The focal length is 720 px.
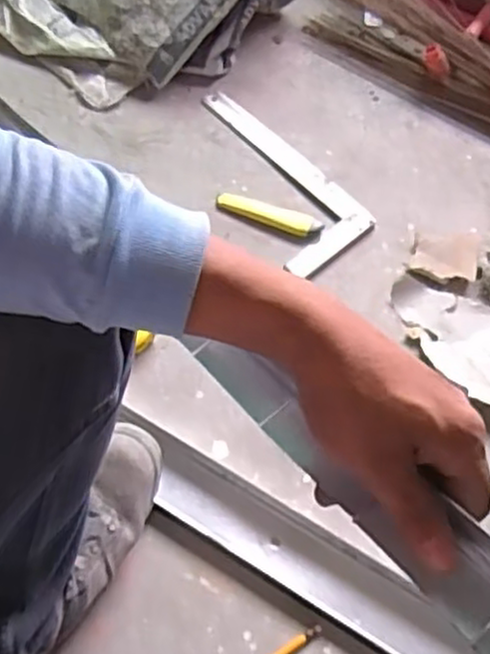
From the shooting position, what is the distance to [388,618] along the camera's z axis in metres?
0.793

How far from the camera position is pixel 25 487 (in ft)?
1.419

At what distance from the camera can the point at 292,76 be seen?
46.57 inches

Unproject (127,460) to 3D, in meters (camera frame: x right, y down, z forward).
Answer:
(-0.125, 0.139, 0.765)

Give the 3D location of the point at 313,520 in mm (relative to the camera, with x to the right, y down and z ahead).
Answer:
(76, 215, 829)

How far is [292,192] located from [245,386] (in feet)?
2.144

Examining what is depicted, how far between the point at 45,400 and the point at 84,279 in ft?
0.361

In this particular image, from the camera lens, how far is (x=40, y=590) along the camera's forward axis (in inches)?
24.13

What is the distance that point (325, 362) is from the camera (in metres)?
0.354

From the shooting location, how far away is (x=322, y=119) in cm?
114.1

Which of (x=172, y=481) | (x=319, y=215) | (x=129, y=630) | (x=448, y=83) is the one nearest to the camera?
(x=129, y=630)

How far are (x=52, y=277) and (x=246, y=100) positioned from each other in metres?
0.885

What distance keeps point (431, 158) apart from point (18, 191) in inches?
35.23

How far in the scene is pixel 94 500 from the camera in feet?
2.495

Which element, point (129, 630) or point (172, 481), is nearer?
point (129, 630)

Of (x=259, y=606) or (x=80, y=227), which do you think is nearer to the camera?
(x=80, y=227)

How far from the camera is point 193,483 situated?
0.855 metres

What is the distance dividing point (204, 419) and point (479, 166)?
60.0 cm

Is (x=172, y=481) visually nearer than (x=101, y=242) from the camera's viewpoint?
No

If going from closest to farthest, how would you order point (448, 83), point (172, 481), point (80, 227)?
point (80, 227) < point (172, 481) < point (448, 83)

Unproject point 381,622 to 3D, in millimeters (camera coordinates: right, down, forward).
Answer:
(142, 308, 790)

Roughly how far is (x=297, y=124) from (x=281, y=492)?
1.935ft

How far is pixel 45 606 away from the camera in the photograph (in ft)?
2.072
